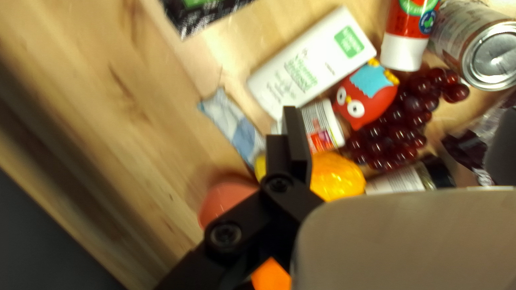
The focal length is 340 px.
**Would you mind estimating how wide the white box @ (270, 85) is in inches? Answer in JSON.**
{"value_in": 2.2}

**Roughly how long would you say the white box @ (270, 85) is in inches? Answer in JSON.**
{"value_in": 4.5}

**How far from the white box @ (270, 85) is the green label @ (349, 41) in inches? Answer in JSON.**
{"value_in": 3.3}

